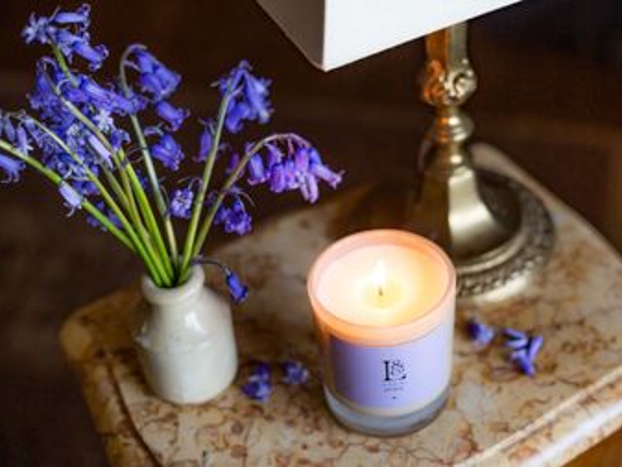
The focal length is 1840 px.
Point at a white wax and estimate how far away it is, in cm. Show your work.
Location: (381, 287)
Edge pixels: (316, 290), (447, 279)
Apparent size = sqrt((447 - 316)**2 + (290 - 279)**2) = 131 px
Physical size ~ 7.4 cm
Depth = focal length * physical size / apparent size = 1840 * 7.4 / 131 = 103.9 cm
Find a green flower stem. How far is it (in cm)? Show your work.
Location: (124, 178)
Edge pixels: (52, 45), (172, 281)
Apparent size = sqrt((172 - 52)**2 + (281 - 45)**2) = 265 px
Physical size ~ 14.6 cm
Depth = focal length * physical size / apparent size = 1840 * 14.6 / 265 = 101.4 cm
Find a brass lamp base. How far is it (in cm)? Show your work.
Location: (462, 191)
Edge pixels: (429, 35), (495, 301)
Apparent size = sqrt((495 - 429)**2 + (301 - 35)**2) = 274 px
Physical size ~ 16.8 cm
Depth = focal length * physical size / apparent size = 1840 * 16.8 / 274 = 112.8 cm
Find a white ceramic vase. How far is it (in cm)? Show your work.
Location: (185, 340)
Edge pixels: (174, 288), (198, 403)
Apparent size = sqrt((198 - 174)**2 + (403 - 288)**2) = 117 px
Physical size ~ 6.6 cm
Depth = focal length * physical size / apparent size = 1840 * 6.6 / 117 = 103.8 cm
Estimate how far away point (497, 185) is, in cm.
118.2
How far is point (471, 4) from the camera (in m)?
0.908
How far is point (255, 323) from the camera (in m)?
1.122
